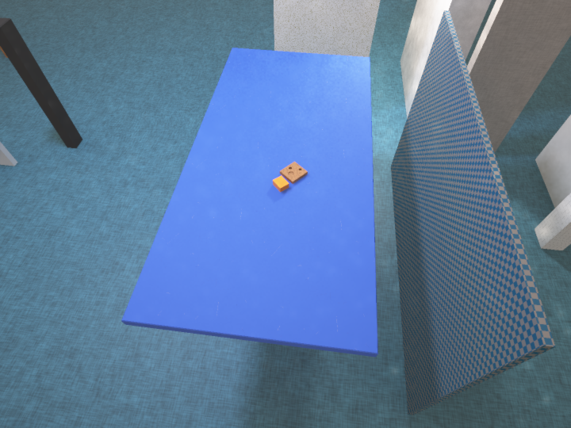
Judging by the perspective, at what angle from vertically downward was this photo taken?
36°
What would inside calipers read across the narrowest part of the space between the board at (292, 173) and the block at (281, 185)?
1.3 centimetres
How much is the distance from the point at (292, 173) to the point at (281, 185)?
6.7 centimetres
